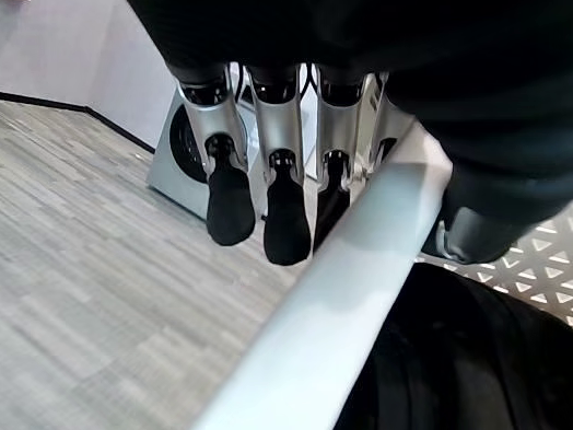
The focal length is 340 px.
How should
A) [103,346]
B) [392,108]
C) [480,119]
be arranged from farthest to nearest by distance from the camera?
1. [103,346]
2. [392,108]
3. [480,119]

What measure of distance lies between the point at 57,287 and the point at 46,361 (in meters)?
0.26

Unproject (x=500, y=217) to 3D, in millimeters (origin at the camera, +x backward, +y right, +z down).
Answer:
(-82, 54, 1)

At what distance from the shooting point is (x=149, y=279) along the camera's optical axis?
1222mm

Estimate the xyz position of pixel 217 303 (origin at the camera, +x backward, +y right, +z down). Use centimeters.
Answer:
(-126.3, -25.2, 32.6)

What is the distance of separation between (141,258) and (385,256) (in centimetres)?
135.0

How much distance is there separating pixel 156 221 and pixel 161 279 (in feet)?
1.37

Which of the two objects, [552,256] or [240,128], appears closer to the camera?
[240,128]

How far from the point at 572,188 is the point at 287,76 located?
8.3 centimetres

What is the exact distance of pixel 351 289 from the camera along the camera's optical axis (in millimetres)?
78

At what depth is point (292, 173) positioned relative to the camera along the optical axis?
0.14 m

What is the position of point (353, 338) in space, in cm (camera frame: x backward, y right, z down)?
(-7.3, 1.5, 2.7)

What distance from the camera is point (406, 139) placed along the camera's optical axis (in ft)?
0.34

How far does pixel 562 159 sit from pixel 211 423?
0.09m

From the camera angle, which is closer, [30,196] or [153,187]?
[30,196]

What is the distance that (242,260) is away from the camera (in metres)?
1.61

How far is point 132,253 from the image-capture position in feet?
4.29

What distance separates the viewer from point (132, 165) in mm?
2019

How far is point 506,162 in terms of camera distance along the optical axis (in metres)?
0.06

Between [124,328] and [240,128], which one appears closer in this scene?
[240,128]

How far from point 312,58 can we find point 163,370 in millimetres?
1015

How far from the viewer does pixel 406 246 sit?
0.285 feet

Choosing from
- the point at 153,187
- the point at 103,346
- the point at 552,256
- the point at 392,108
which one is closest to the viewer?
the point at 392,108
